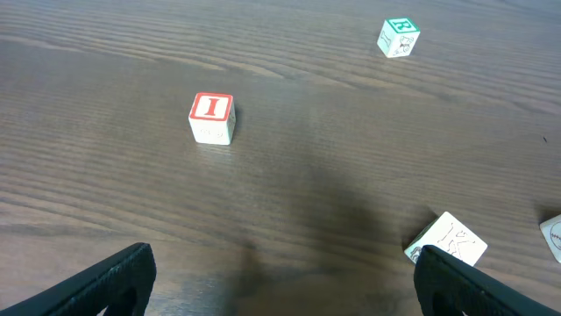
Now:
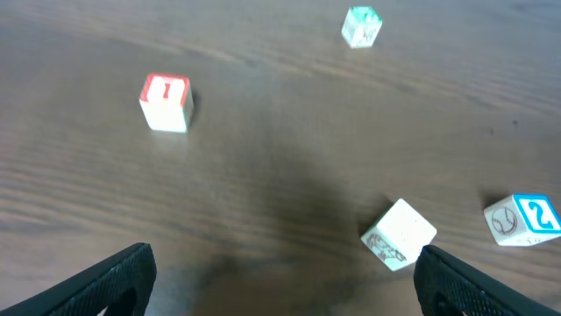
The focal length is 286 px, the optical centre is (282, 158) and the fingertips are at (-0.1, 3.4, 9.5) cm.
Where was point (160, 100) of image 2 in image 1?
[207, 116]
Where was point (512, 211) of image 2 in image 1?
out of view
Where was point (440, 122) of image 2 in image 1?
[486, 131]
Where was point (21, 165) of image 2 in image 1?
[87, 176]
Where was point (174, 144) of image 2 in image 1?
[219, 156]
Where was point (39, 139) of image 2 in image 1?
[102, 153]
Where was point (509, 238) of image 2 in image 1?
out of view
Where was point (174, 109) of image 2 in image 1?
[219, 124]
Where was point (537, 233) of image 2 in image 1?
out of view
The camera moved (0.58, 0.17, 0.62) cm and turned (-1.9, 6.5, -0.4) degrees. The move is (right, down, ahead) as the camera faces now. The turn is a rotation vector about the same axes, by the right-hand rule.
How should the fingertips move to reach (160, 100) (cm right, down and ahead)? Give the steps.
Same point in image 1: (207, 116)
Lens distortion: small
Without the rotation = (207, 116) rotated by (1.9, -6.5, 0.4) degrees = (171, 104)
Shift in x = 171 − 160 = 11 px
Pixels from centre = 171 − 282 = -111 px
Depth = (focal length × move right − pixels from centre × move ahead) ÷ shift = (286 × 0.58 − (-111) × 0.62) ÷ 11 = (165.88 − (-68.82)) ÷ 11 = 234.7 ÷ 11 = 21.3 cm
Right of the camera = (x − centre x) × depth ÷ focal length = (160 − 282) × 21.3 ÷ 286 = -9.1 cm
Down from the camera = (y − centre y) × depth ÷ focal length = (100 − 158) × 21.3 ÷ 286 = -4.3 cm
Offset = (right, down, depth) − fingertips = (-9.1, -4.3, 21.3) − (-0.1, 3.4, 9.5) = (-9.0, -7.7, 11.8) cm
Is that point where the fingertips would close? no
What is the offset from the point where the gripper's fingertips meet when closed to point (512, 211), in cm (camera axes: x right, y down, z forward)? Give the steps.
Same point in image 1: out of view, so can't triangulate
Estimated depth ≈ 20.6 cm
Right of the camera ≈ 16.8 cm
Down from the camera ≈ 3.9 cm
Offset = (right, down, depth) − fingertips = (16.8, 3.9, 20.6) − (-0.1, 3.4, 9.5) = (16.9, 0.5, 11.1) cm
Is that point where the fingertips would close? no
